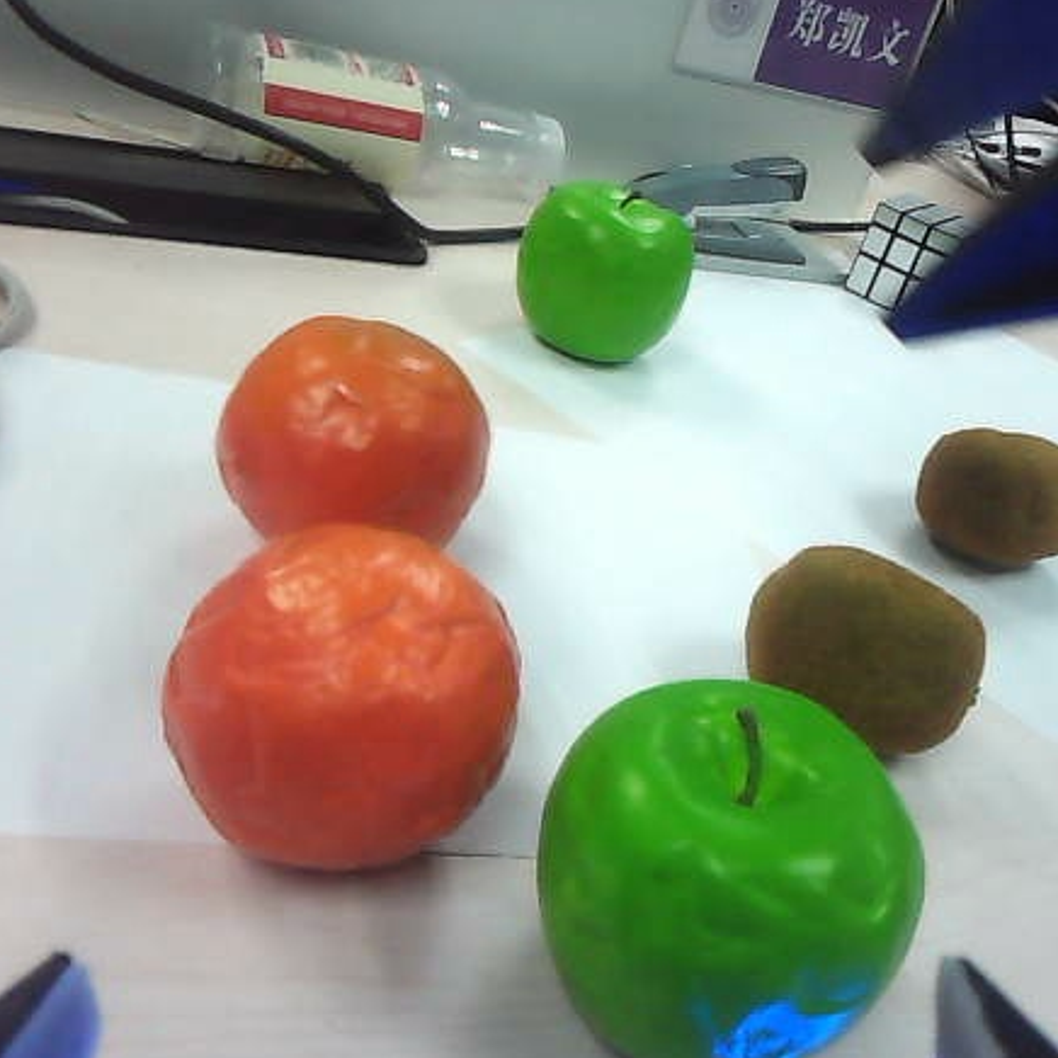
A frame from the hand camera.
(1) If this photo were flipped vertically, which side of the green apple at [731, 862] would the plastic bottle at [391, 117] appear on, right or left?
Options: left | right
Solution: left
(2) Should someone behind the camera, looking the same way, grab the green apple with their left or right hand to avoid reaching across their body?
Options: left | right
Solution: right
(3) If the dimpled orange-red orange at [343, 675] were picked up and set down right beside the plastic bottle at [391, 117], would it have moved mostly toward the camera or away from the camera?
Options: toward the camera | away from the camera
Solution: away from the camera
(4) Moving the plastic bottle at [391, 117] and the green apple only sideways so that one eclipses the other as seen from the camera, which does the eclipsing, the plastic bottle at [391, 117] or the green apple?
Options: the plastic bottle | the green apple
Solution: the green apple
